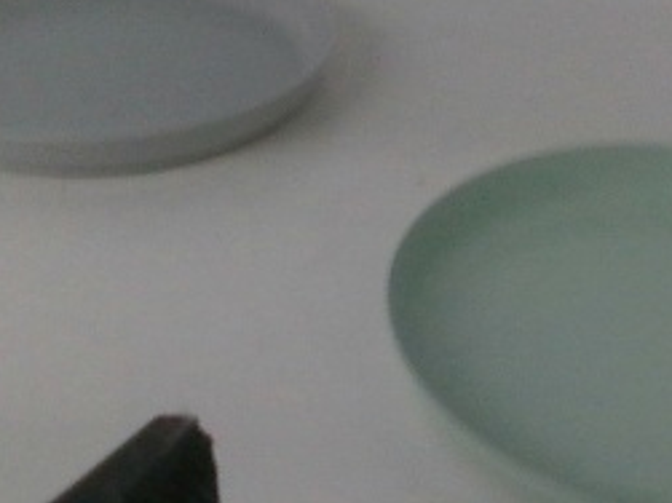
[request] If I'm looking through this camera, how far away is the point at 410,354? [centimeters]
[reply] I'd say 35.1 cm.
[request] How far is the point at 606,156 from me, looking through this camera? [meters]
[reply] Depth: 0.429 m.
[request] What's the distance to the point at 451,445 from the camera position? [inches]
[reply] Estimated at 13.0 in.
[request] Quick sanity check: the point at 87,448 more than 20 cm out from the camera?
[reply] Yep.
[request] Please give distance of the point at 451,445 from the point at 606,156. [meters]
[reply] 0.148 m
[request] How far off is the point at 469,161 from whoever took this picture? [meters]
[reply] 0.457 m.
